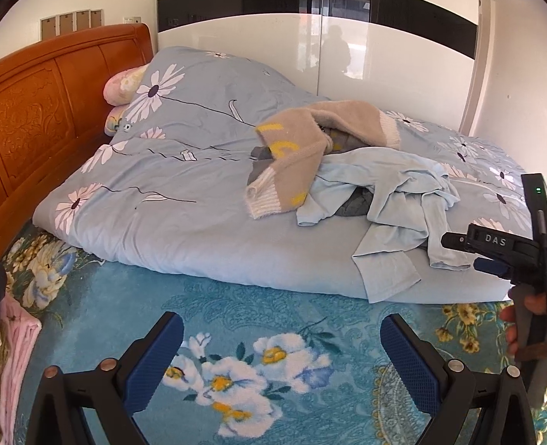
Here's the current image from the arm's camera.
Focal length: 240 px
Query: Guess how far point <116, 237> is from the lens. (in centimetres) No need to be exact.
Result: 35
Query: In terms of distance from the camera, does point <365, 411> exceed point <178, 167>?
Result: no
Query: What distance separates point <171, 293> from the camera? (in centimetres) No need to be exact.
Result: 33
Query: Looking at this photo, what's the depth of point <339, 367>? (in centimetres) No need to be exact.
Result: 24
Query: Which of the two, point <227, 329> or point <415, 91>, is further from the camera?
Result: point <415, 91>
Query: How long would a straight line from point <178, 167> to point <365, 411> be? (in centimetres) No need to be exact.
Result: 58
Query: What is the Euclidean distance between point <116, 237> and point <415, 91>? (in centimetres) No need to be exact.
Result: 167
